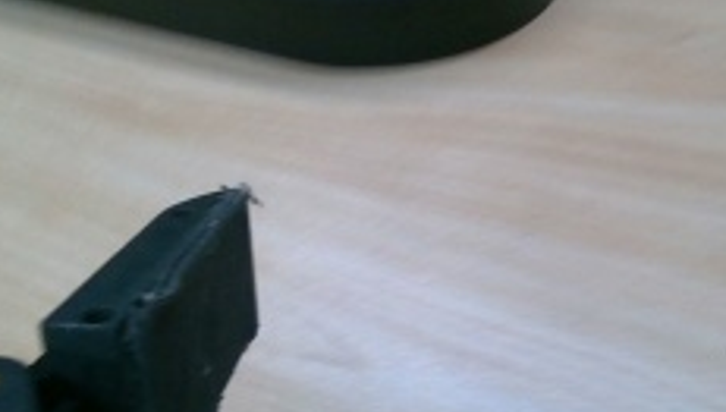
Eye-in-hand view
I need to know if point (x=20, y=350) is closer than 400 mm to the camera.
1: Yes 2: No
1: Yes
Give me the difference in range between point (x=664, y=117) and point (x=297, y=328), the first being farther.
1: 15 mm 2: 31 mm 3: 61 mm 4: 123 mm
2: 31 mm
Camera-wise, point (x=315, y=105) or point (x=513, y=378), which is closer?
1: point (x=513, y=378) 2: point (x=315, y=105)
1: point (x=513, y=378)
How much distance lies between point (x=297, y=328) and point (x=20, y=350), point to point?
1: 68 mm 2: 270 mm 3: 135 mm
1: 68 mm
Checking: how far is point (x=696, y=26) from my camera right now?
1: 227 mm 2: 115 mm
1: 227 mm
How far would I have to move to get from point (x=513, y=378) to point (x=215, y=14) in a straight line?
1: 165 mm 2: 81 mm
1: 165 mm
